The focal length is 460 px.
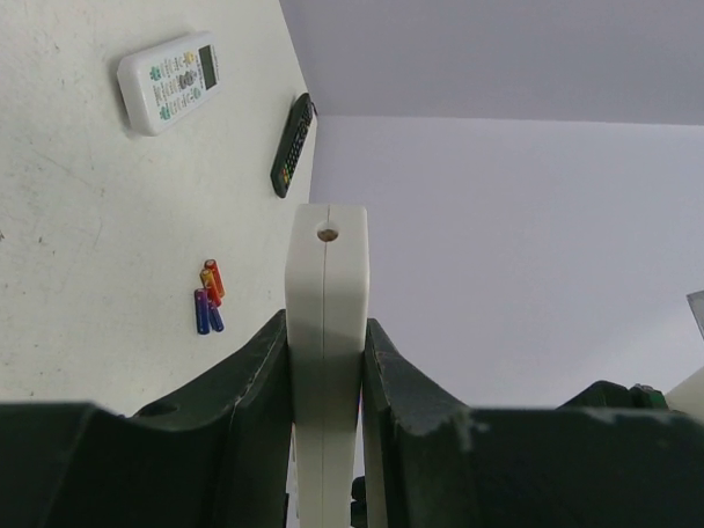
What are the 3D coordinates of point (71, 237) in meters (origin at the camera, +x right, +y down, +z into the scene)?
(-0.159, -0.015, 0.253)

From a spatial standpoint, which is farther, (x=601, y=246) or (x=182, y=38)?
(x=601, y=246)

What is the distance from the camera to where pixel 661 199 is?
0.838 meters

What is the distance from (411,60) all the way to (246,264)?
476 millimetres

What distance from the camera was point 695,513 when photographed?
30 mm

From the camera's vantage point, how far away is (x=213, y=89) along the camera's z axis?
0.378m

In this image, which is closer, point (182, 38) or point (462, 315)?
point (182, 38)

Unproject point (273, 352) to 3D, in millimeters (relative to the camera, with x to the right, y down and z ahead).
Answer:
(-18, 21, 106)

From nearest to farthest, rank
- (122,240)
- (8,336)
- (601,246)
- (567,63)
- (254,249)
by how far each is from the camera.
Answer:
(8,336) → (122,240) → (254,249) → (567,63) → (601,246)

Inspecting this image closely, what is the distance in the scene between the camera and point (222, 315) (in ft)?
1.581

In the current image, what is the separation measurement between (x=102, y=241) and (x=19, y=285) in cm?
6.7

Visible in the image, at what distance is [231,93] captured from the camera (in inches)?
18.48

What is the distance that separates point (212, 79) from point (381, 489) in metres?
0.380

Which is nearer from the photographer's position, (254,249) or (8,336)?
(8,336)

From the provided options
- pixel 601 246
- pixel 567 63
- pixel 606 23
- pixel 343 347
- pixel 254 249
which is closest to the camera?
pixel 343 347

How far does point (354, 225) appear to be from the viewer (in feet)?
0.389

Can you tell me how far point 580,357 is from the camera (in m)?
0.782

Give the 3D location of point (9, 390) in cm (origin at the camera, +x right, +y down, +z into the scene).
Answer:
(-16.7, 6.2, 21.6)

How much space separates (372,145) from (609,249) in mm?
487

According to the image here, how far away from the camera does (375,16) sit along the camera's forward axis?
2.264 feet

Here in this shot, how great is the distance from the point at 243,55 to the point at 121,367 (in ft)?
1.185

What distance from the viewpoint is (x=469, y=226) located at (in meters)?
0.863

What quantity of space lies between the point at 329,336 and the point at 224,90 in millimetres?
407
